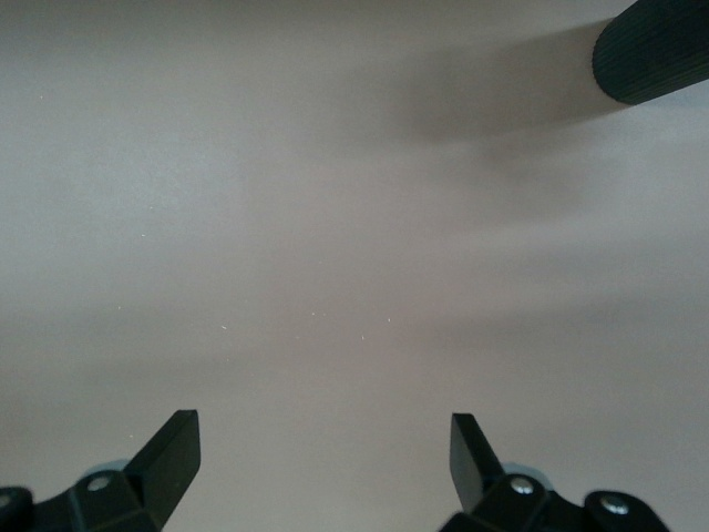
<question>fingers -> the black cylinder: lateral, vertical, depth (inches)? Positive means left and up and forward.</question>
<answer>-10.5, 8.7, 9.0</answer>
